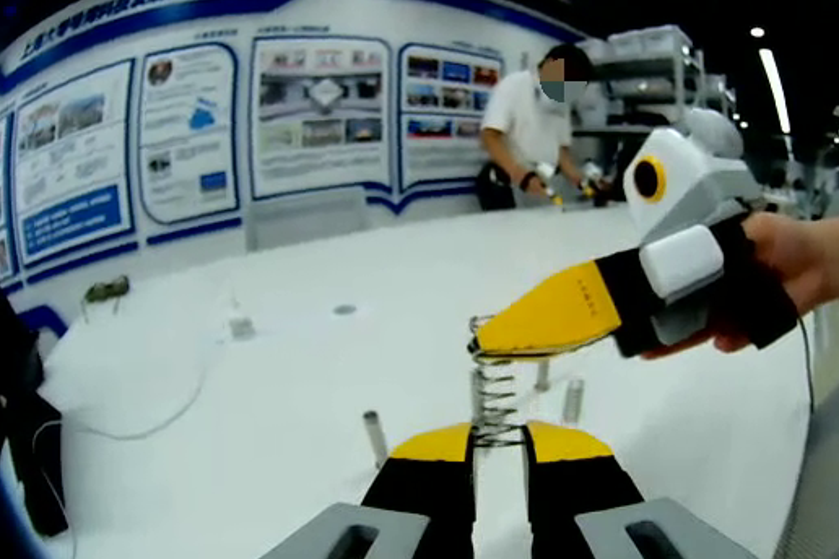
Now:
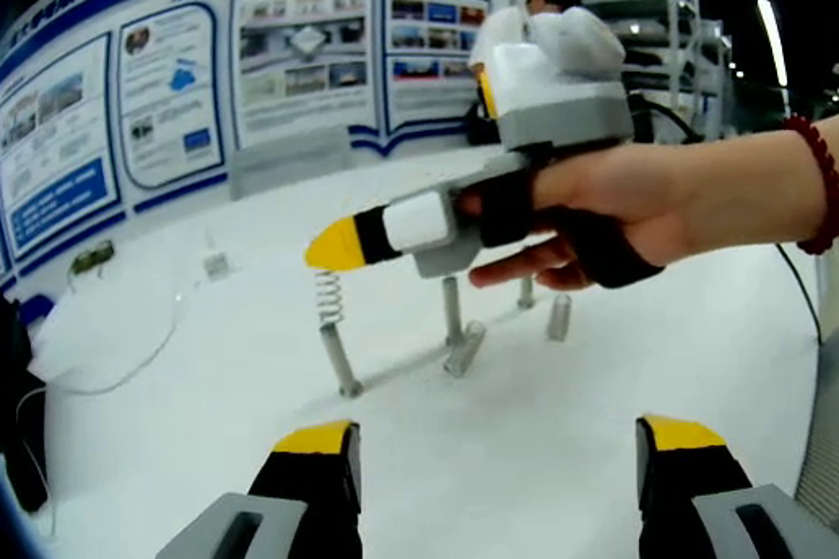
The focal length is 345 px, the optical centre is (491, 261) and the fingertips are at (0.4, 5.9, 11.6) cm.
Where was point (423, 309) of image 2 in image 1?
[452, 394]
